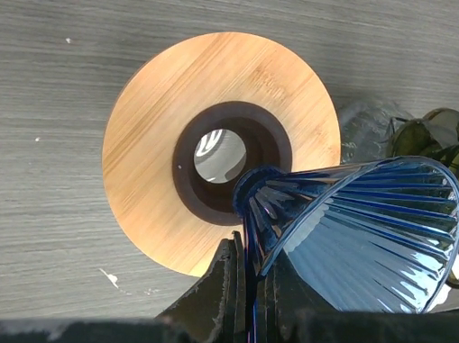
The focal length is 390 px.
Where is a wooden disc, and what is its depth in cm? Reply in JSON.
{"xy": [228, 81], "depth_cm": 17.0}
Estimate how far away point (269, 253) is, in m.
0.109
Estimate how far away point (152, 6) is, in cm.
28.1
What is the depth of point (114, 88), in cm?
28.7
